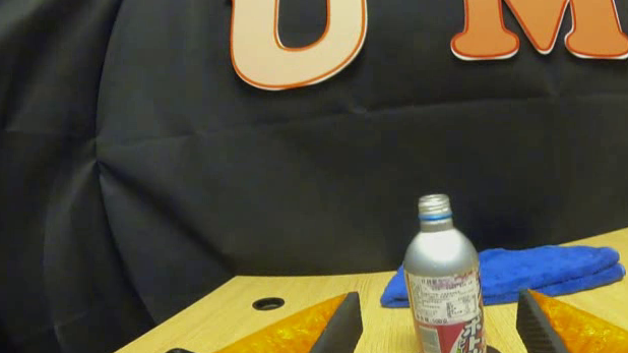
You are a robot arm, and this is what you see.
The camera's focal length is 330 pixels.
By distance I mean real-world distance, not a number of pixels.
The spot at (589, 282) lies at a distance from the spot at (489, 0) of about 574 millimeters.
Looking at the spot at (245, 278) and the spot at (437, 154), the camera sits closer to the spot at (437, 154).
As far as I can tell, the spot at (489, 0) is 442 millimeters from the camera.
Along the camera's viewing axis, the spot at (620, 136) is 426 millimeters out.
Between the spot at (314, 26) and the spot at (620, 136), the distance is 677 millimeters.
Of the spot at (589, 282) and the spot at (478, 4), the camera is closer to the spot at (589, 282).
